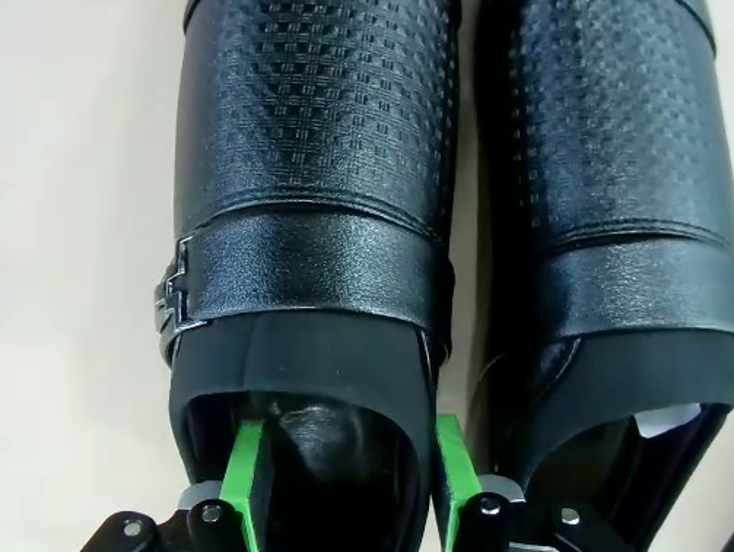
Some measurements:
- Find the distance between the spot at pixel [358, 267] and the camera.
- 111 millimeters.
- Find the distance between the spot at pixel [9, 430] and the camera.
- 232 millimeters.
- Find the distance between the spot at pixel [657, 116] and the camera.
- 119 millimeters.
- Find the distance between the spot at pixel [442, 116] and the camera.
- 135 millimeters.
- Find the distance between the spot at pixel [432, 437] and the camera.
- 116 millimeters.
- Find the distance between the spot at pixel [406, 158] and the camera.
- 123 millimeters.
